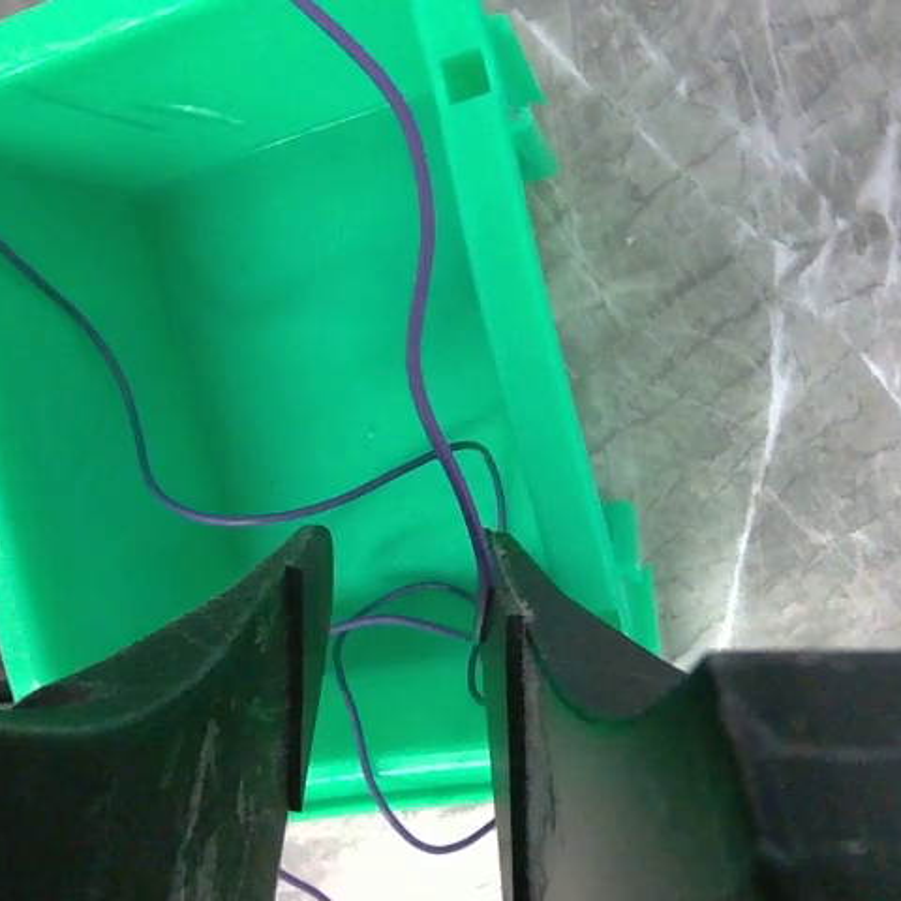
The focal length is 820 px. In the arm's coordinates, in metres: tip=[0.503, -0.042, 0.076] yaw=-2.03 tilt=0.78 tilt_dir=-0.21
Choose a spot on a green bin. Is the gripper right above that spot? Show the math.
Green bin: pixel (164, 139)
Where the gripper would land: (472, 490)
Offset right in the image: about -0.065 m
Offset up in the image: about 0.084 m
Image right, in the arm's axes = (cos(yaw), sin(yaw)) = (cos(-2.03), sin(-2.03)) = (-0.443, -0.896)
Image up, in the arm's axes = (-sin(yaw), cos(yaw)) = (0.896, -0.443)
Move = offset right * image right + offset up * image up = -0.065 * (-0.443, -0.896) + 0.084 * (0.896, -0.443) = (0.104, 0.021) m
Goal = tip + move = (0.503, -0.042) + (0.104, 0.021) = (0.607, -0.021) m
Distance to move = sqrt(0.104^2 + 0.021^2) = 0.106 m
Lined up (within 0.02 m)? 0.106 >= 0.02, so no
